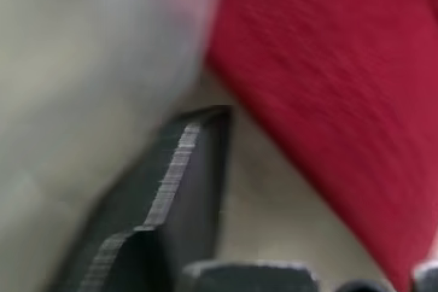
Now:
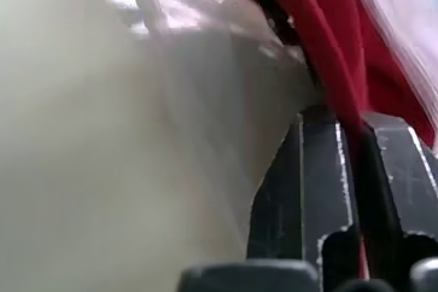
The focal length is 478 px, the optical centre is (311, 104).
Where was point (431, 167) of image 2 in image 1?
on the gripper
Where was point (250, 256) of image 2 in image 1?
on the gripper
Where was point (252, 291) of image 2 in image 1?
on the gripper
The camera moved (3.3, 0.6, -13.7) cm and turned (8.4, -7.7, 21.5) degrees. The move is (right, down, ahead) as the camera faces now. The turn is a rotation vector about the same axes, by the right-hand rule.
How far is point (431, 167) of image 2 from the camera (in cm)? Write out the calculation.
Match in image 1: it moves with the camera, so can't triangulate
Depth by eye ~ 7.8 cm
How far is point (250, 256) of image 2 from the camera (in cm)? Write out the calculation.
Match in image 1: it moves with the camera, so can't triangulate
Depth by eye ~ 7.4 cm
